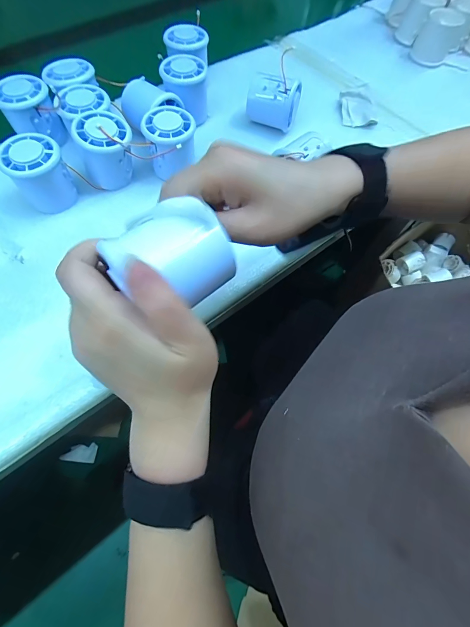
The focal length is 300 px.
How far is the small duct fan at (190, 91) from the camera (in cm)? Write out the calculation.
Edges: (197, 57), (197, 125)
Actual size ≈ 8.5 cm
Apparent size = 125 − 57 = 68 px
Distance = focal length × actual size / apparent size = 300 × 8.5 / 68 = 37.5 cm
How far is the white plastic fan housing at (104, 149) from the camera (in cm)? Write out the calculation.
Edges: (103, 111), (103, 189)
Actual size ≈ 8.5 cm
Apparent size = 189 − 111 = 78 px
Distance = focal length × actual size / apparent size = 300 × 8.5 / 78 = 32.7 cm
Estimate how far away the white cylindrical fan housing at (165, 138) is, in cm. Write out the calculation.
Edges: (165, 105), (165, 180)
Actual size ≈ 8.4 cm
Apparent size = 180 − 105 = 75 px
Distance = focal length × actual size / apparent size = 300 × 8.4 / 75 = 33.6 cm
